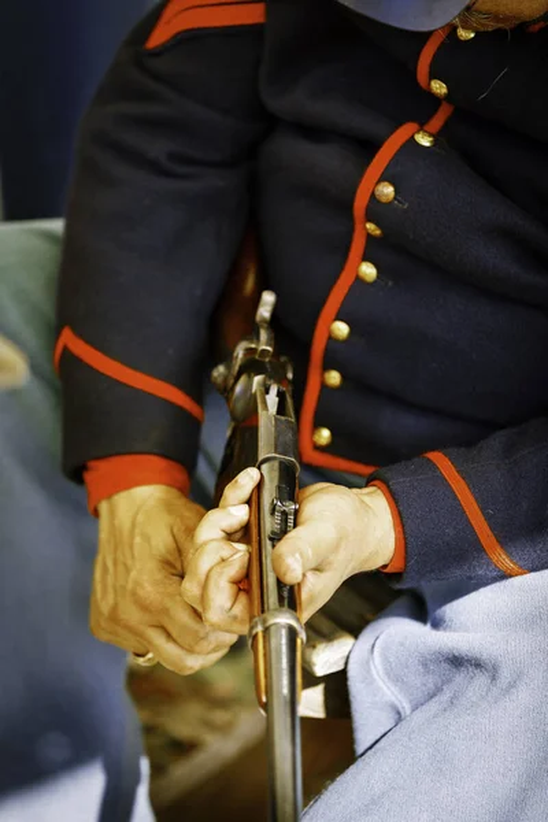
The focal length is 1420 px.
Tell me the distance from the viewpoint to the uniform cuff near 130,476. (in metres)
~1.037 m.

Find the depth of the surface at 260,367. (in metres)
~1.017 m.

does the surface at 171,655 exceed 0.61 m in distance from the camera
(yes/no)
Yes.

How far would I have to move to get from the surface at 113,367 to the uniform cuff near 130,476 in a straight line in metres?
~0.088 m.

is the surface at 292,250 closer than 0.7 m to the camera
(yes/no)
No.

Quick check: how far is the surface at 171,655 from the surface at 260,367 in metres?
~0.212 m.

